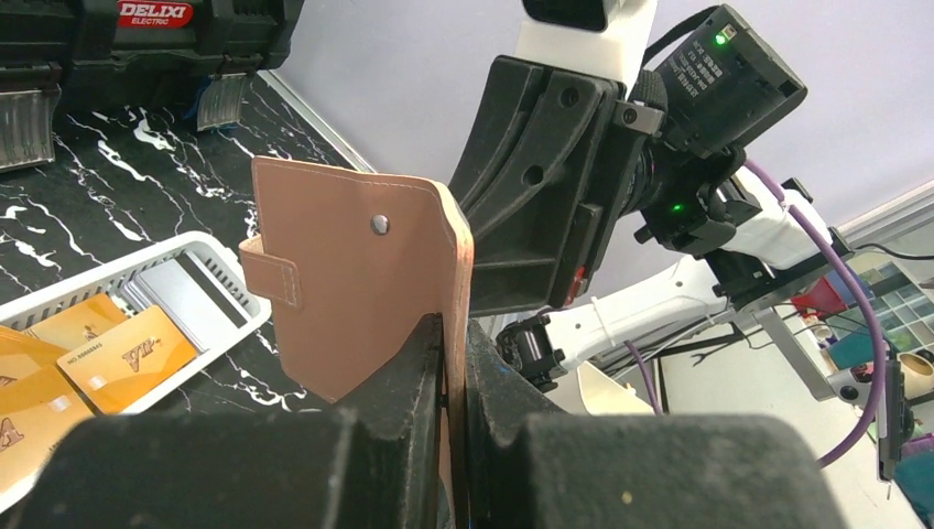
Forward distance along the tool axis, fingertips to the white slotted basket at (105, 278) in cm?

Around 14.4 cm forward.

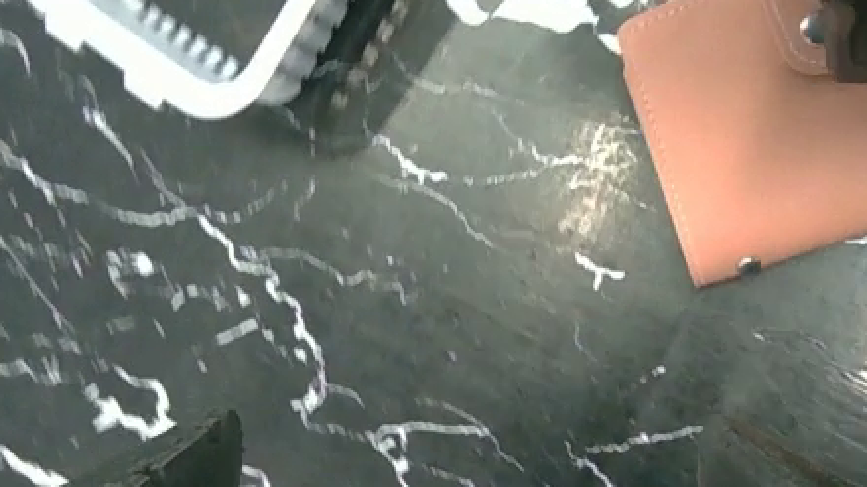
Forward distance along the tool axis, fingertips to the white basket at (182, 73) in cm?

Around 14.0 cm forward.

